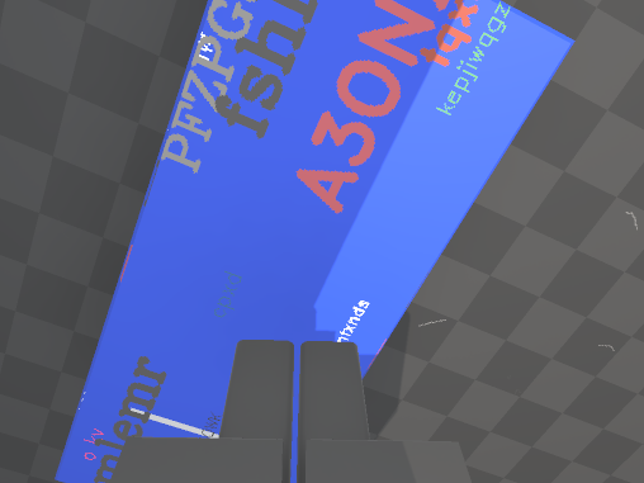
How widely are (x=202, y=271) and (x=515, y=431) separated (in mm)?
163

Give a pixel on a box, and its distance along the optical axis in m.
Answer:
[303, 175], 0.106 m

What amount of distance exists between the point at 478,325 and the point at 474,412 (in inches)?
1.72

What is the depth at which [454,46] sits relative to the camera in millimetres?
95

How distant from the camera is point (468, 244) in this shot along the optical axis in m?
0.173

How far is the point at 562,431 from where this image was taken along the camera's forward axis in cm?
21.3

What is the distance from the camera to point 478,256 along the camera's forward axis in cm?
17.6

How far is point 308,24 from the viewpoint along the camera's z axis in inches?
3.67

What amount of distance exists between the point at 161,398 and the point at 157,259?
0.042 meters

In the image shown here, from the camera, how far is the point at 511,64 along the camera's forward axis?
9.7cm

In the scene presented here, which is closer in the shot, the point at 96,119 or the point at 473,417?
the point at 96,119

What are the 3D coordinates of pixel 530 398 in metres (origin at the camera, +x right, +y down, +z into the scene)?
(0.084, 0.063, 0.205)

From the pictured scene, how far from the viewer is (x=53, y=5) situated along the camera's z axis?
13.9cm

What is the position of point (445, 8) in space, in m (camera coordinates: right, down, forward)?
(0.022, -0.042, 0.092)

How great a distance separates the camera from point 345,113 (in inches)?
3.96

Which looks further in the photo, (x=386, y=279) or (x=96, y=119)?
(x=96, y=119)

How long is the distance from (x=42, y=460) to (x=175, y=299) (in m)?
0.152
